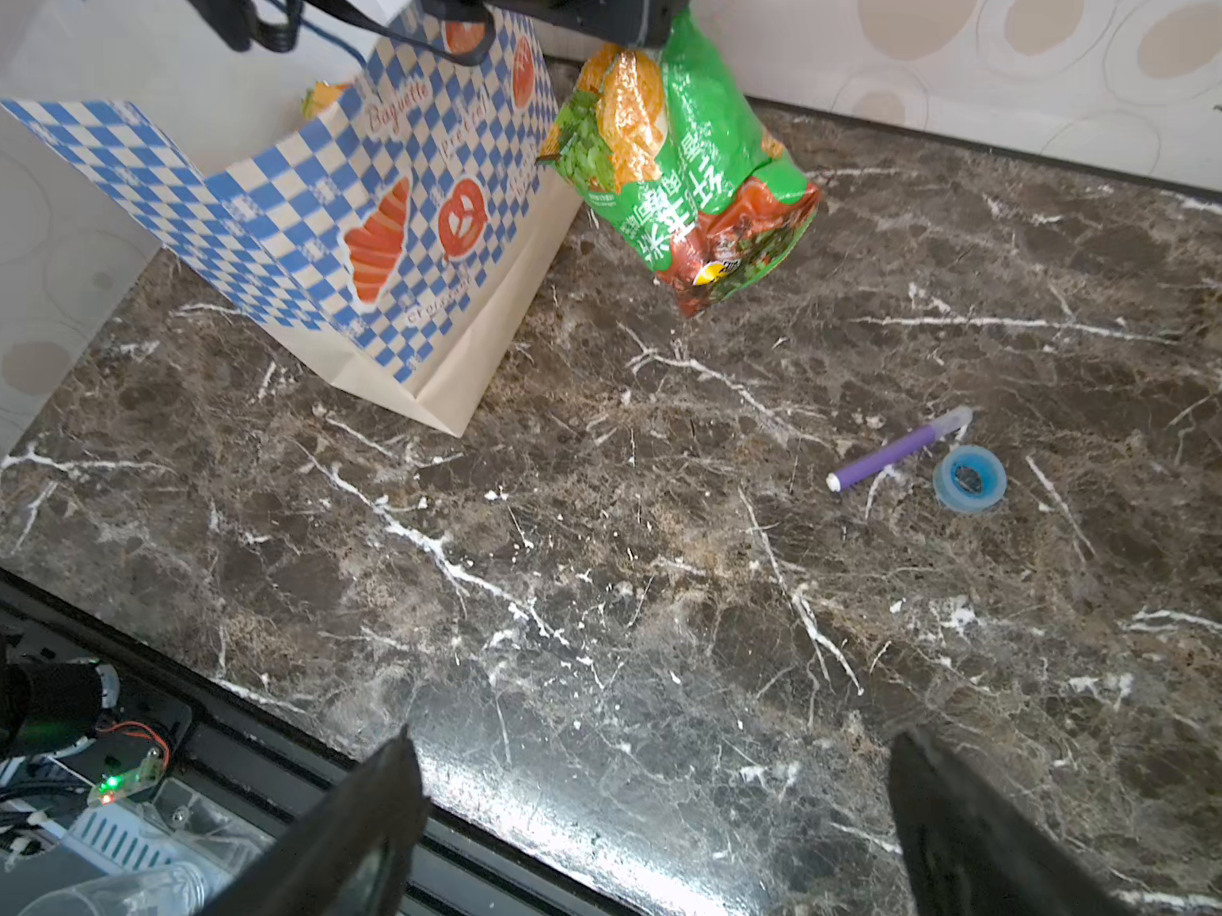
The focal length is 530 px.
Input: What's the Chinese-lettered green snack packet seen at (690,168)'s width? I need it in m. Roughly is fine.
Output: 0.09m
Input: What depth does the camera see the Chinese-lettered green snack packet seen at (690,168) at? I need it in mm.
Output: 252mm
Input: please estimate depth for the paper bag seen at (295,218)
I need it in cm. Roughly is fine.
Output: 27cm
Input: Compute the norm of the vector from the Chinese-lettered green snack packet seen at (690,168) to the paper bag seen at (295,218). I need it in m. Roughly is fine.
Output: 0.20m
